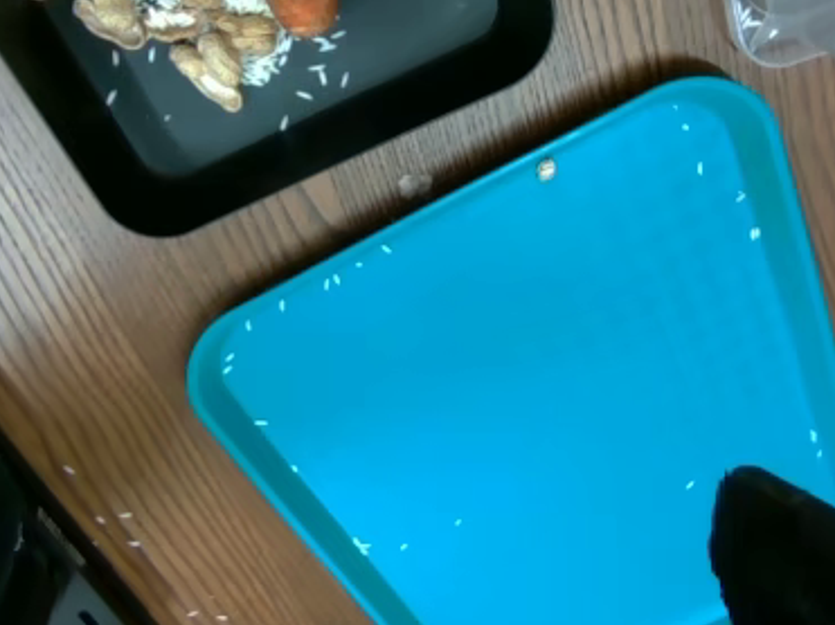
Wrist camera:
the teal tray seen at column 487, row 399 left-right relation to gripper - Right.
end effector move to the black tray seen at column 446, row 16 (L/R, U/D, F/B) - Right by 1 inch, up by 1 inch and forward by 9 inches.
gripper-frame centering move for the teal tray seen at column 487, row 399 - Aligning the claw with the teal tray seen at column 487, row 399 in the gripper's own frame takes 3 inches to the right and 7 inches down.
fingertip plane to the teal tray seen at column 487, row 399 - 10 inches.
